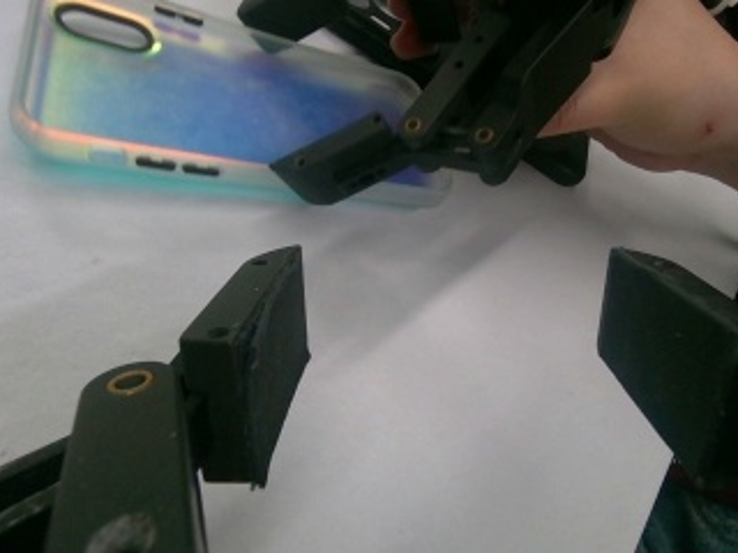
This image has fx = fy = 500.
how far away is the surface at (681, 289) from the camera in this shot Along the camera's viewing axis, the surface at (681, 289) is 0.080 meters out.
What distance separates the surface at (123, 390) from the camera? Seen from the camera, the surface at (123, 390) lies at a depth of 0.068 meters.
In this picture, how far from the camera is the surface at (252, 114)? The surface at (252, 114) sits 0.195 meters from the camera.
Please report the distance between the lens and the surface at (639, 346). The distance from the camera to the surface at (639, 346) is 0.091 meters.
So how far is the surface at (123, 390) from the surface at (639, 346)? The surface at (123, 390) and the surface at (639, 346) are 0.087 meters apart.
From the camera's viewpoint, is the surface at (342, 26) closer in than the surface at (388, 478)? nope
Can you estimate how far the surface at (478, 185) is from the surface at (252, 114)? The vector from the surface at (252, 114) to the surface at (478, 185) has a length of 0.104 meters.
